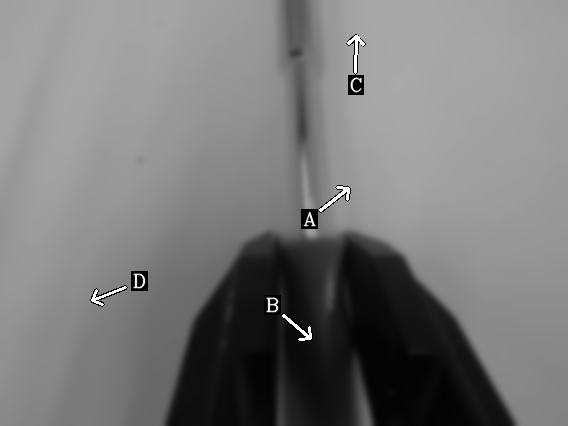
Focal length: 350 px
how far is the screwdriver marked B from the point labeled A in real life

Approximately 4.3cm

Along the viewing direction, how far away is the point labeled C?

Approximately 10.8cm

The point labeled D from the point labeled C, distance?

Approximately 11.2cm

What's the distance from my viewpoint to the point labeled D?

Approximately 9.8cm

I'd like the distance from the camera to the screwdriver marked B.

Approximately 8.5cm

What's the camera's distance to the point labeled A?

Approximately 10.1cm

